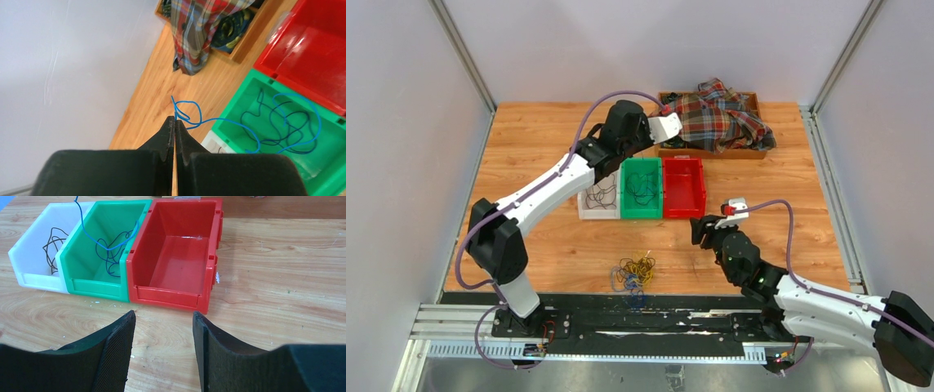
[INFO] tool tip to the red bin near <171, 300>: 104 millimeters
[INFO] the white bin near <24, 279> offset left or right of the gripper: 275 millimeters to the left
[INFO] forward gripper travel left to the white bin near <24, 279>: 152 millimeters
